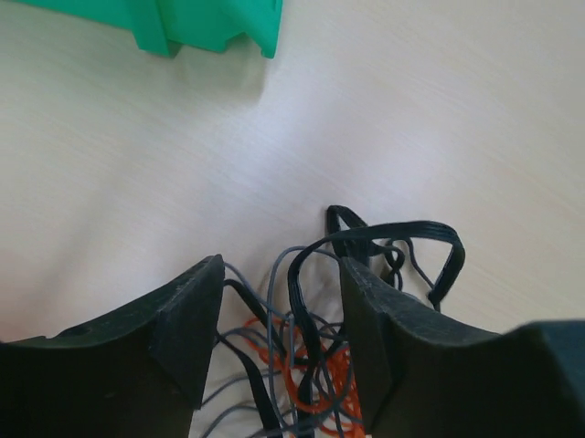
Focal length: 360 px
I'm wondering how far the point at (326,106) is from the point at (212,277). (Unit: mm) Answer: My estimate is 113 millimetres.
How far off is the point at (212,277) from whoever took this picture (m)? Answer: The depth is 0.134 metres.
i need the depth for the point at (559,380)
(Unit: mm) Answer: I'd estimate 32 millimetres.
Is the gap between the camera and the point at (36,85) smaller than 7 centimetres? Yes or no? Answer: no
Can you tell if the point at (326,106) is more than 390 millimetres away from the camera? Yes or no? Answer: no
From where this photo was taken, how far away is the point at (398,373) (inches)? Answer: 2.7 inches, roughly.
